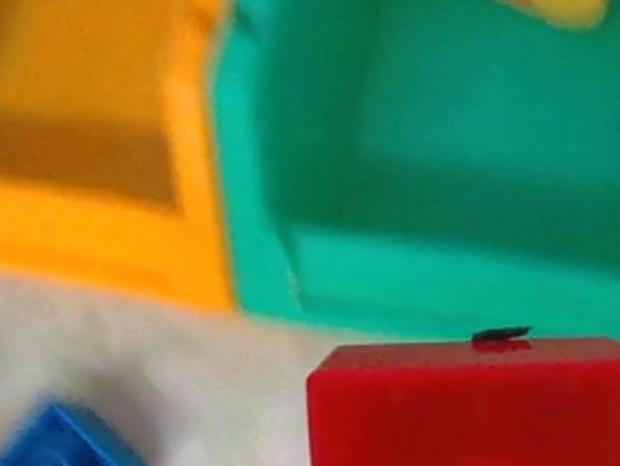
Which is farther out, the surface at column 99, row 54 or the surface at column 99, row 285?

the surface at column 99, row 54

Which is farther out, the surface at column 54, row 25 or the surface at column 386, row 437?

the surface at column 54, row 25

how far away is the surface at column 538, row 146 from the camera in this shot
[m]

about 0.251 m

